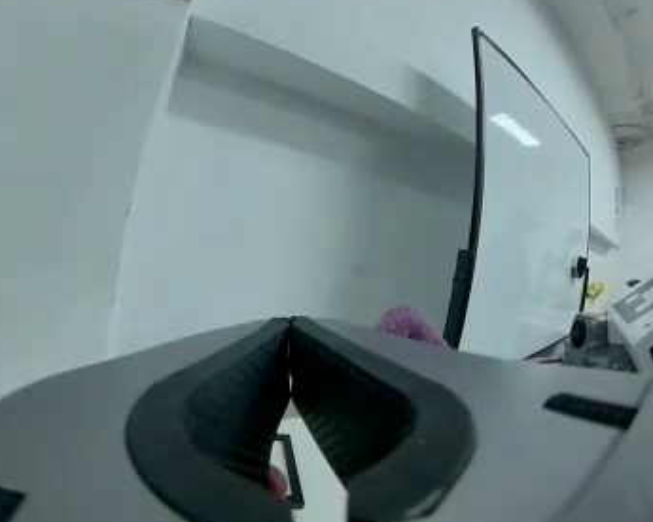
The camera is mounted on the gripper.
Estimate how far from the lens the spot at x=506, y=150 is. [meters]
0.646 m.
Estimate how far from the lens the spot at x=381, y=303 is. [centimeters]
89.8 cm or so.
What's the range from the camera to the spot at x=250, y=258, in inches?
25.8 in from the camera.
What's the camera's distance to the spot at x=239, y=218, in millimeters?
About 622 mm.
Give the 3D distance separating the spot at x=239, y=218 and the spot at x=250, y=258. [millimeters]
My estimate is 97 mm.
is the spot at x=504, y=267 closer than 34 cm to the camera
No.
